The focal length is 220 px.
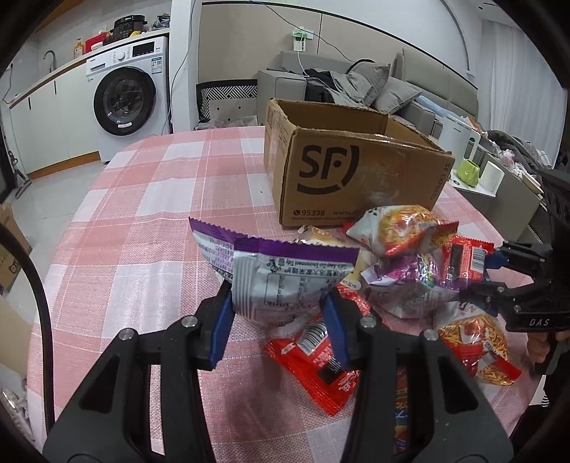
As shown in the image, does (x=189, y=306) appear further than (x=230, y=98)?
No

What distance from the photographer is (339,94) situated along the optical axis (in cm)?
163.0

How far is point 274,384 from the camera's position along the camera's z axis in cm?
14.0

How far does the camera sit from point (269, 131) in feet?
1.125

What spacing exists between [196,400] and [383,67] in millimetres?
2451

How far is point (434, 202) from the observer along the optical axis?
293 millimetres

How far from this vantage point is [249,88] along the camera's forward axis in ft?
7.179

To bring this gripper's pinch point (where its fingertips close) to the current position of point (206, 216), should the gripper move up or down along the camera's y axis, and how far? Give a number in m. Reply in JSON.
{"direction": "up", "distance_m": 0.044}

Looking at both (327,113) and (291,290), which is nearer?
(291,290)

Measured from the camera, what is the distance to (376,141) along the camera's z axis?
0.216 metres

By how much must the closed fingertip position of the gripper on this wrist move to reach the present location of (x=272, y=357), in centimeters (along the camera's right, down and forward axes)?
(-0.6, 7.7, 2.6)

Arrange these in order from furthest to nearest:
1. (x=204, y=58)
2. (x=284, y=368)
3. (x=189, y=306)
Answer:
(x=204, y=58) > (x=189, y=306) > (x=284, y=368)

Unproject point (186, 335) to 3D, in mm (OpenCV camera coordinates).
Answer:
(-34, 41, 67)

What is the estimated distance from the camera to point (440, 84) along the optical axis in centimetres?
207.2

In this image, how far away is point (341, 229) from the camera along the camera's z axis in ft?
0.961

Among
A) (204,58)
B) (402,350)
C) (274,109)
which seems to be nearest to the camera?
(402,350)

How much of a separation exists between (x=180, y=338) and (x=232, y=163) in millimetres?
388

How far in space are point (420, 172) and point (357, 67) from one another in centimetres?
228.9

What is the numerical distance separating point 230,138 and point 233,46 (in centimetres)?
220.1

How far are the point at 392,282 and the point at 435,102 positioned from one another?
3501mm

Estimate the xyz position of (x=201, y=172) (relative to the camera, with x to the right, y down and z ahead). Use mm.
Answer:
(-146, -94, 379)

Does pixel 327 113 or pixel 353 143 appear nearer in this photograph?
pixel 353 143

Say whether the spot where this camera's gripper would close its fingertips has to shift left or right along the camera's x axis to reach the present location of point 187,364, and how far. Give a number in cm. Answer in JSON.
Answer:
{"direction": "left", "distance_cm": 2.9}

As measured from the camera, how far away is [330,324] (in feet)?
0.291

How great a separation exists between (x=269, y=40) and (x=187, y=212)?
99.94 inches

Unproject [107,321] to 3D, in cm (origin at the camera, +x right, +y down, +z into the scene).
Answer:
(-17.0, 9.7, 14.8)

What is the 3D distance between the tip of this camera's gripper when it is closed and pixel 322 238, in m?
0.131
